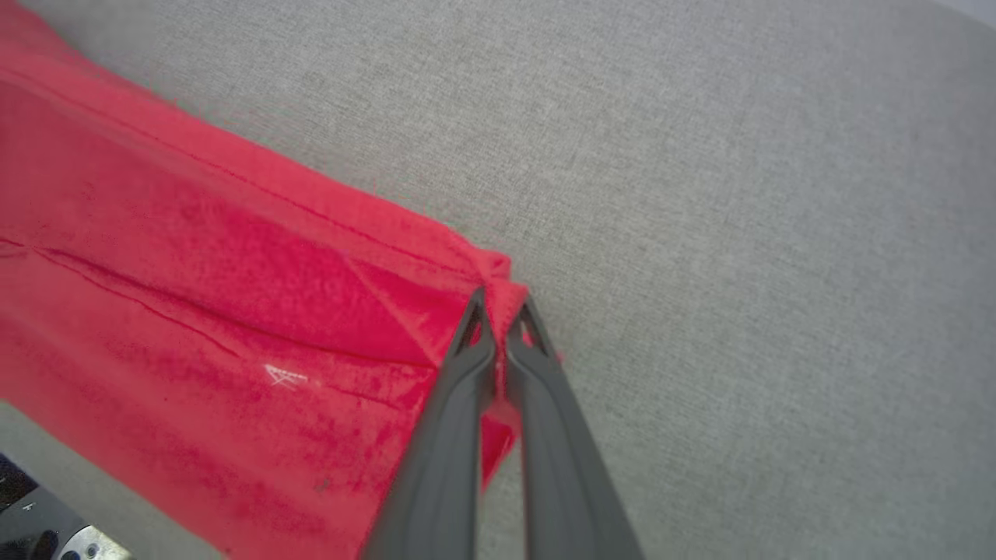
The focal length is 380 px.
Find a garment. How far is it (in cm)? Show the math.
Position in the image: (233, 298)
Endpoints: (99, 465), (262, 149)
Size in pixels = √((262 − 99)² + (465 − 149)²) = 356 px
Physical size ≈ 16.1 cm
Distance = focal length × physical size ÷ size in pixels = 380 × 16.1 ÷ 356 = 17.2 cm
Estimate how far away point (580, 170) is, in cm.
17.6
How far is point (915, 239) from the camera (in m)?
0.174
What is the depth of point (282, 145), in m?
0.180
